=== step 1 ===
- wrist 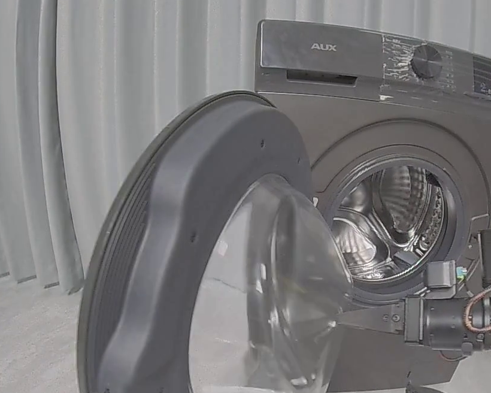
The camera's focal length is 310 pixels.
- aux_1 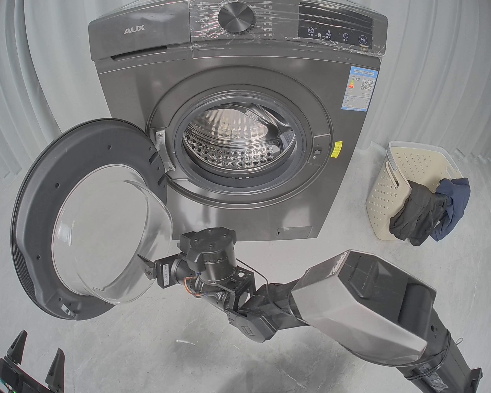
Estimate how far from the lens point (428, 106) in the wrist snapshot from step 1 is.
51.4 cm
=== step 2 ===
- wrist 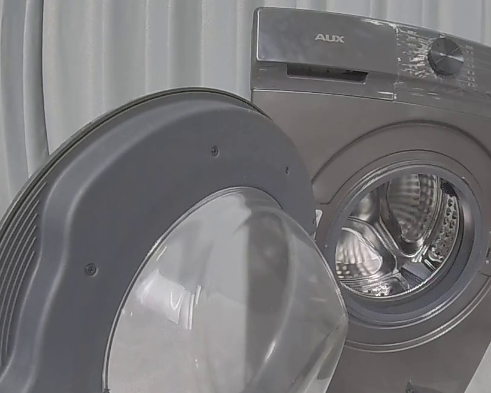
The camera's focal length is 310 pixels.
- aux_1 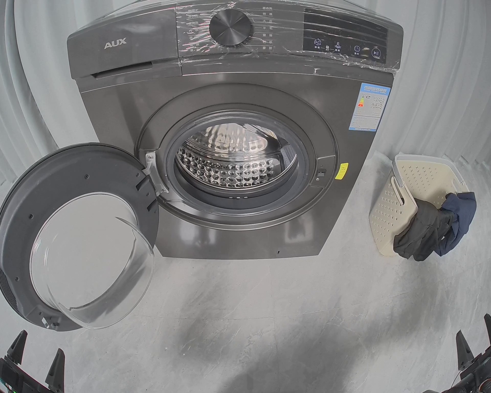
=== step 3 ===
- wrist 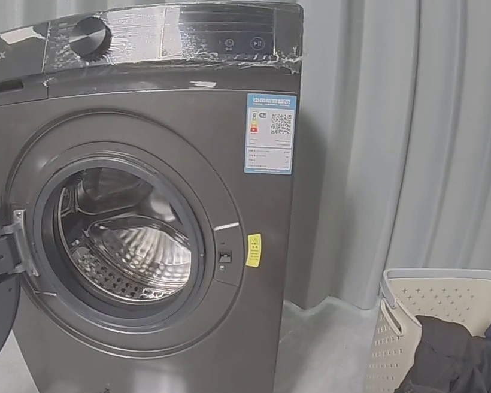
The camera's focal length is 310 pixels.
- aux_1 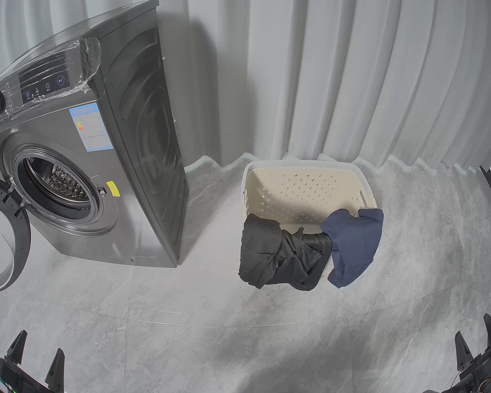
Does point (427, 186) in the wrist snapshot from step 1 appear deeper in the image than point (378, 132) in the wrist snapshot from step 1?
Yes
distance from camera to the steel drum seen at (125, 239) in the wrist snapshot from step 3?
80.2 cm
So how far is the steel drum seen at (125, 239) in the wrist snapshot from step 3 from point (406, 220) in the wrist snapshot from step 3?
93.9 cm
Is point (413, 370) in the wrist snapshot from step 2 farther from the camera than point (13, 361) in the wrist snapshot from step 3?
No
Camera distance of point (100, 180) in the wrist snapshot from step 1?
112.3 cm
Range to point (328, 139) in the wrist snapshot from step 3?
93.5 cm
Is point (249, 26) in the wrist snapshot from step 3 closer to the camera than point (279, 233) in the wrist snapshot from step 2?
No
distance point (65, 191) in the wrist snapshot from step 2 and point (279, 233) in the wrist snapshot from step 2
18.6 cm
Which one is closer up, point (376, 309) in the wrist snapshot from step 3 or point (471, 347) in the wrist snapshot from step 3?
Point (471, 347) in the wrist snapshot from step 3
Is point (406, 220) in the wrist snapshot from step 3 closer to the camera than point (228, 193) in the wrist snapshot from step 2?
No
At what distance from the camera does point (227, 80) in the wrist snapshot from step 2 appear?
94.0 cm
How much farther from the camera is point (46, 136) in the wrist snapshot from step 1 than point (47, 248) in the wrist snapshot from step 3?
46.5 cm
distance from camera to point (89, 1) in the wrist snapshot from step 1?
95.4 cm
